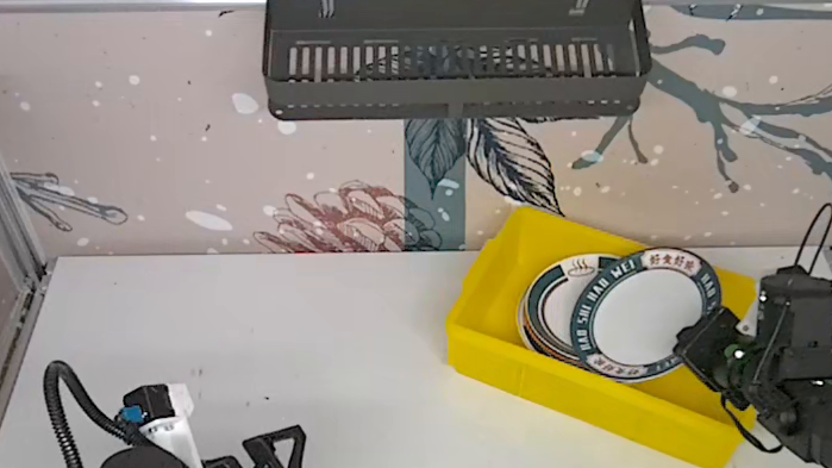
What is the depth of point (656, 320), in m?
1.048
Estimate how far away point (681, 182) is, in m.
1.215
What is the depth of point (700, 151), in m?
1.172
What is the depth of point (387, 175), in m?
1.203
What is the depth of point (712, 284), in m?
0.980
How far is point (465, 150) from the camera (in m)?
1.171
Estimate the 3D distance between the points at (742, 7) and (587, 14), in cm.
20.2
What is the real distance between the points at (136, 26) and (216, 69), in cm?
10.8
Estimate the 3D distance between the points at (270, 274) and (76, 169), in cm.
29.9
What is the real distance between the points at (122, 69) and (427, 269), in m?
0.497
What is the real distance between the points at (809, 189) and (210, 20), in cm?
84.3
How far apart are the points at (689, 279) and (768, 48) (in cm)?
30.7
